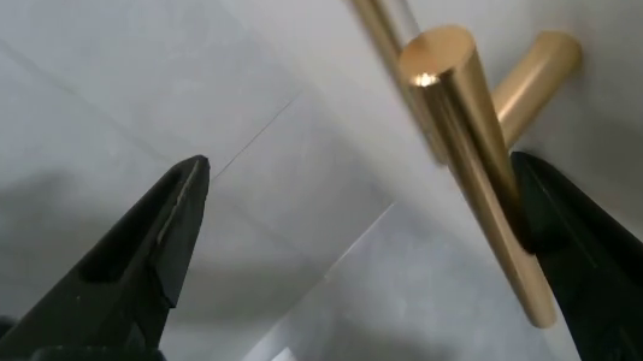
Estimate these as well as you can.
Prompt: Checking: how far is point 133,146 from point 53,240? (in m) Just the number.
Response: 0.184

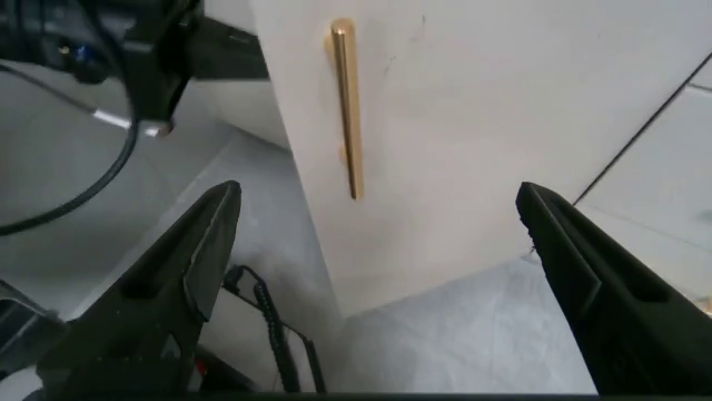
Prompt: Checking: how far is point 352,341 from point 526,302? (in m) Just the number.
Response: 0.372

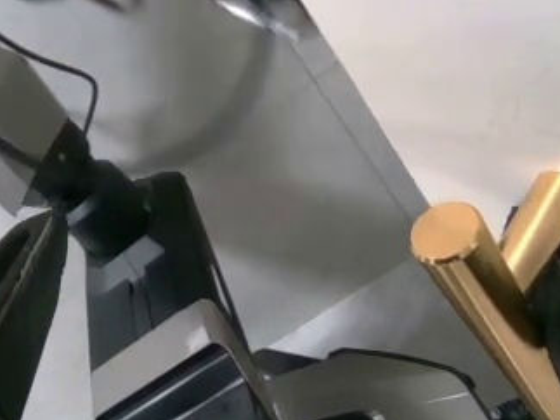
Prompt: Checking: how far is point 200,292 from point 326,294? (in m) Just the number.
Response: 0.529

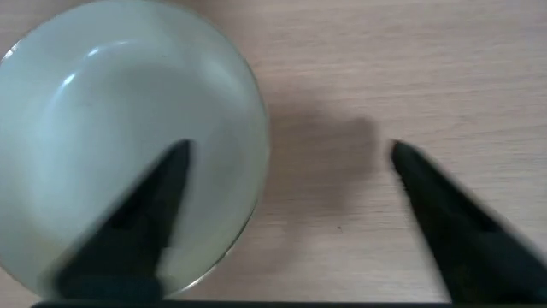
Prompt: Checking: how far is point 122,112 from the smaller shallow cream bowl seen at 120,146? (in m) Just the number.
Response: 0.021

